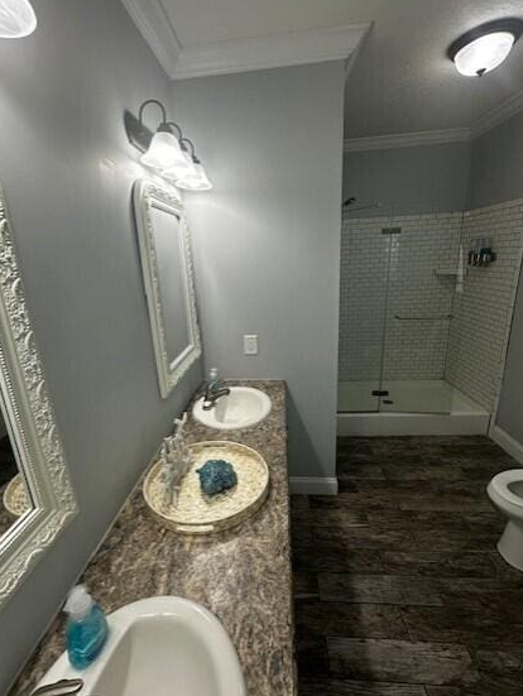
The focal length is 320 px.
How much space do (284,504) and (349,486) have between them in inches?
55.8

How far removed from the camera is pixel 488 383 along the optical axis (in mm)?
2763

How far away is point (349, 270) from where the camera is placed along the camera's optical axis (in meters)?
3.22

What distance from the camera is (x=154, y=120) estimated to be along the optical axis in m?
1.34

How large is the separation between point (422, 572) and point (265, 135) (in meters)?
2.33

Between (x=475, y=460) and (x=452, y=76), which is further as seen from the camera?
(x=475, y=460)

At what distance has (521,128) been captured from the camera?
2349mm

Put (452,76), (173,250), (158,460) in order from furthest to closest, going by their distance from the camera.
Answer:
(452,76) → (173,250) → (158,460)

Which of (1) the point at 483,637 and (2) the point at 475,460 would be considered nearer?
(1) the point at 483,637

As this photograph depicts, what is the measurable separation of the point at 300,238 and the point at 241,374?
0.86 m

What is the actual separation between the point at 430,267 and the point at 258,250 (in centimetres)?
221

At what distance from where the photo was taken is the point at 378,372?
134 inches

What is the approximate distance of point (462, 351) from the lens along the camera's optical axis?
3.11 meters

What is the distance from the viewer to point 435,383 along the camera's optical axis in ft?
11.1

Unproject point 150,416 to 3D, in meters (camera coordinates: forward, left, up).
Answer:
(1.22, 0.44, -0.27)

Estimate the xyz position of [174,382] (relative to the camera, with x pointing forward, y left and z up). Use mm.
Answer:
(1404, 393, -153)

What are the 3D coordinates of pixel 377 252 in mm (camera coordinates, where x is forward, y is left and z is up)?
(3163, -1123, 942)

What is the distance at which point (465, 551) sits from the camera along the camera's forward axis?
174cm

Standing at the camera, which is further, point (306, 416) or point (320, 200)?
point (306, 416)

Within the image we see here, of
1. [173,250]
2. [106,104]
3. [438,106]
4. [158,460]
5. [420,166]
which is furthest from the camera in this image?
[420,166]

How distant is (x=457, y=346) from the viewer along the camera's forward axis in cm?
318

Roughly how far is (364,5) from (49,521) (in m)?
2.04

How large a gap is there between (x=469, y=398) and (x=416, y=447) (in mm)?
799
